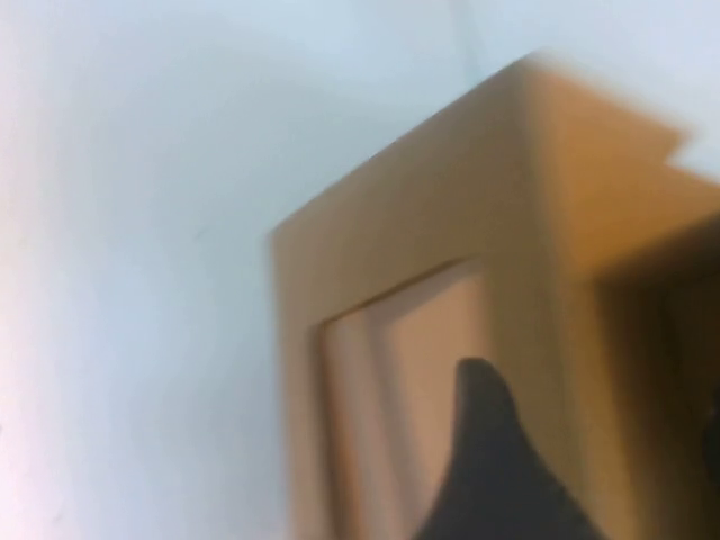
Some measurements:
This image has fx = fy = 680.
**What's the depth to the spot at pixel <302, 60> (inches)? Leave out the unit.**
22.3

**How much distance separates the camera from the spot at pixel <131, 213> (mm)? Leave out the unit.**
392

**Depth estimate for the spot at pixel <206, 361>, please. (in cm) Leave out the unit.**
39.7

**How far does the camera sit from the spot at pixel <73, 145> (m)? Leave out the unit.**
0.379

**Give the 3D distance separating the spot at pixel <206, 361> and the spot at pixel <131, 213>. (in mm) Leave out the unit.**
96

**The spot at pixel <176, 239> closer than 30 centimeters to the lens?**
No

